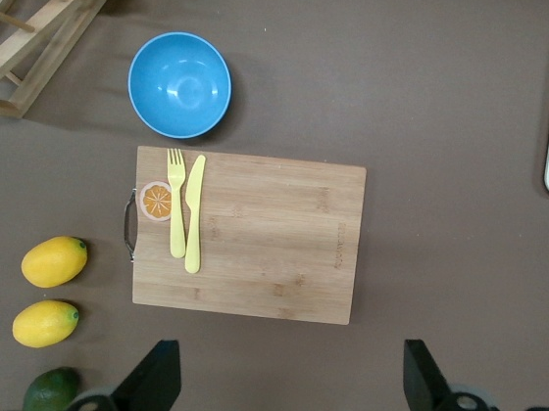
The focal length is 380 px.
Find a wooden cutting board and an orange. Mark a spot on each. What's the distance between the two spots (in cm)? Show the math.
Wooden cutting board: pixel (281, 219), depth ≈ 55.2 cm
Orange: pixel (155, 196), depth ≈ 54.7 cm
Offset in the image plane ≈ 18.6 cm
Depth offset = 55.2 − 54.7 = 0.5 cm
Total distance = √(offset in the image plane² + depth offset²) = √(18.6² + 0.5²) = 18.6 cm
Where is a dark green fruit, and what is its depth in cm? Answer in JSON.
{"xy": [53, 390], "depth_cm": 55.0}
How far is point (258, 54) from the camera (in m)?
0.54
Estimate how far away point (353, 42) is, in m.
0.54
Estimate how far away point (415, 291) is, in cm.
57.5
